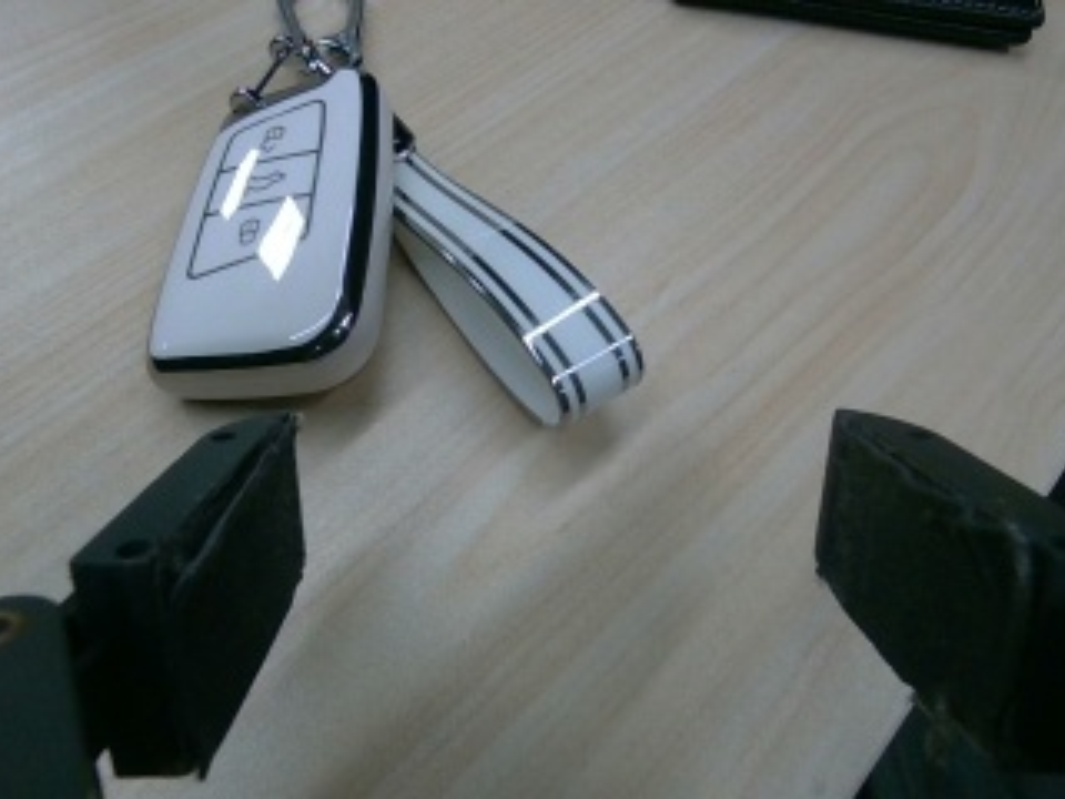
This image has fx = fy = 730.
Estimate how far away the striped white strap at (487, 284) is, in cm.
13.4
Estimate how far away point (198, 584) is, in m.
0.067
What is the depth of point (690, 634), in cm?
11.8
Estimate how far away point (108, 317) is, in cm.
13.7
